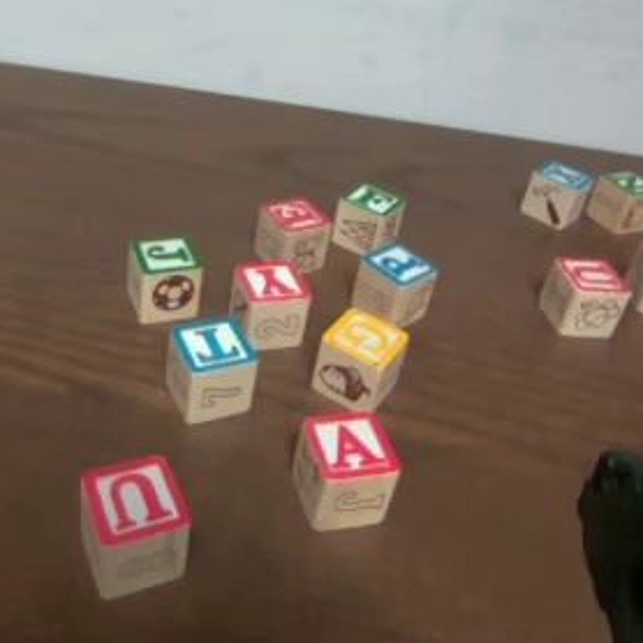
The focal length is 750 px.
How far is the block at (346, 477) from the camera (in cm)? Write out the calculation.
Physical size ≈ 4.1 cm
Edges: (340, 414), (351, 527)
Size in pixels = √((351 − 340)² + (527 − 414)²) = 114 px
Depth = focal length × physical size / size in pixels = 750 × 4.1 / 114 = 27.0 cm
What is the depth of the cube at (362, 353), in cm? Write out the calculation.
Physical size ≈ 4.1 cm
Edges: (337, 403), (379, 320)
Size in pixels = √((379 − 337)² + (403 − 320)²) = 93 px
Depth = focal length × physical size / size in pixels = 750 × 4.1 / 93 = 33.1 cm
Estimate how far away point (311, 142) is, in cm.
56.2
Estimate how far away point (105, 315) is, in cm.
37.3
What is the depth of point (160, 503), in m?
0.25
